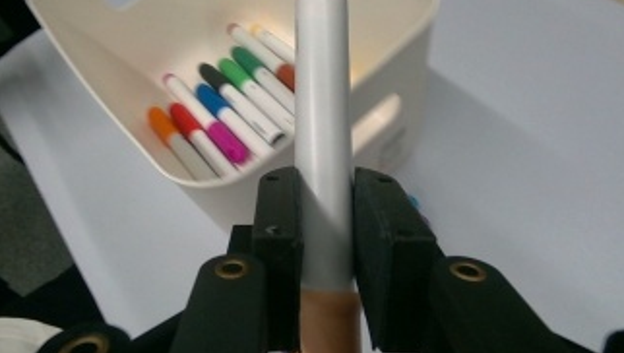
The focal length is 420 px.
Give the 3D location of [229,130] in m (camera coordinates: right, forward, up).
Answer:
(-0.072, 0.361, 0.040)

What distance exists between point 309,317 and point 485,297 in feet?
0.130

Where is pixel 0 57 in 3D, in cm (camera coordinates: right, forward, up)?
(-38.8, 49.3, 14.9)

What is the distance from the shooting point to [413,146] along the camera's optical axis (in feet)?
1.079

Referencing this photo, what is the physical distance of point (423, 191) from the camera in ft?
1.083

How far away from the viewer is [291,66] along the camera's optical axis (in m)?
0.381

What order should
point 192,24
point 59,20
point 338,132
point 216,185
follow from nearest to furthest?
point 338,132 < point 216,185 < point 59,20 < point 192,24

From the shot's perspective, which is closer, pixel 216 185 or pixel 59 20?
pixel 216 185

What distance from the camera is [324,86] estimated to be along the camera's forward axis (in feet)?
0.405

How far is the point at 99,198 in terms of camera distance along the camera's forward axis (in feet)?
1.217

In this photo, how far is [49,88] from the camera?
1.480 ft

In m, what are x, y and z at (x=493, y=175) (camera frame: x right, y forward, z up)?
(0.136, 0.328, 0.001)

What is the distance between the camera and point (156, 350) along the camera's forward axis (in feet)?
0.201

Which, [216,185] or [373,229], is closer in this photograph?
[373,229]

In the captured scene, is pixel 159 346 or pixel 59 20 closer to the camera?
pixel 159 346

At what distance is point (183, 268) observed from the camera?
328mm

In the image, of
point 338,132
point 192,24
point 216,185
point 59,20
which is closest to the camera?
point 338,132

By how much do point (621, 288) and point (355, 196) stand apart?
262mm

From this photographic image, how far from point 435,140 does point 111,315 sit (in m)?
0.292

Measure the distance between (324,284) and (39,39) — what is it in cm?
55.9

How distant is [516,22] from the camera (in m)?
0.393

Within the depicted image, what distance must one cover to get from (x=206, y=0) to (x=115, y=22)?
91mm

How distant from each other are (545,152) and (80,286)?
478 mm
